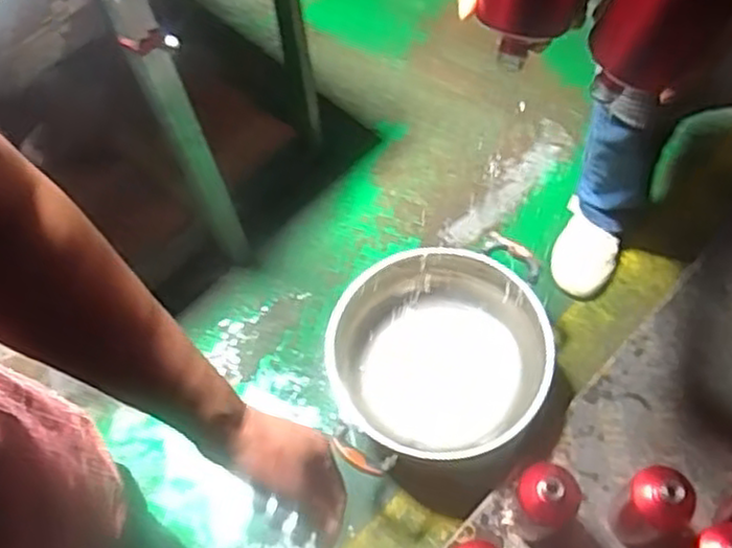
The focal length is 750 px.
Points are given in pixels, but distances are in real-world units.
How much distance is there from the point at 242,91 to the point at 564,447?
915 mm

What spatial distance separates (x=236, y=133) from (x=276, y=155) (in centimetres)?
9.0

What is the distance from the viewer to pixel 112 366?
45.9 centimetres

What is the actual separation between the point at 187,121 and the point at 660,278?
2.917 feet

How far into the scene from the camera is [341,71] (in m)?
1.630

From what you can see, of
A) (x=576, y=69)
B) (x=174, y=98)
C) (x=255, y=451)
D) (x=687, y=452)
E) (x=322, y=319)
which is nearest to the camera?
(x=255, y=451)

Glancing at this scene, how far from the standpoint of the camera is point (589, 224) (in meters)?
1.388

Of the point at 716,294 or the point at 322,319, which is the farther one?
the point at 322,319

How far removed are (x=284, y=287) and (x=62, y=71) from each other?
21.80 inches

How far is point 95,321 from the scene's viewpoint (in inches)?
17.46

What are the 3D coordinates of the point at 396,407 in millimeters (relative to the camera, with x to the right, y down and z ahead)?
(53, 230, 1301)

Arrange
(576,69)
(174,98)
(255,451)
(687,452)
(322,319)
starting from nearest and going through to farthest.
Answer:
(255,451) → (174,98) → (687,452) → (322,319) → (576,69)

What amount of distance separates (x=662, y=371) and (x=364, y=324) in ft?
1.575

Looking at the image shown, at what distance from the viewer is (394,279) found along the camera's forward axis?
1.222m

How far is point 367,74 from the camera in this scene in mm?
1626

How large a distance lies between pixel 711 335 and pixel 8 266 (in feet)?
3.648

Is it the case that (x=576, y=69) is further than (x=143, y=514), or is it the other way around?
(x=576, y=69)

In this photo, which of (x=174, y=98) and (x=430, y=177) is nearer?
(x=174, y=98)

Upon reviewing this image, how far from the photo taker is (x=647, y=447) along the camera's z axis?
1146mm

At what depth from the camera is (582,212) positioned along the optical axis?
1373 millimetres

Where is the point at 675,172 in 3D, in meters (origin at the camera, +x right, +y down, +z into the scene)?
(0.618, -0.204, 1.507)

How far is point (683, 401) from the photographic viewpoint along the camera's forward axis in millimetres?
1176

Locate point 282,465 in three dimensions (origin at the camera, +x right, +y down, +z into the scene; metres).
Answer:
(-0.057, 0.131, 0.516)
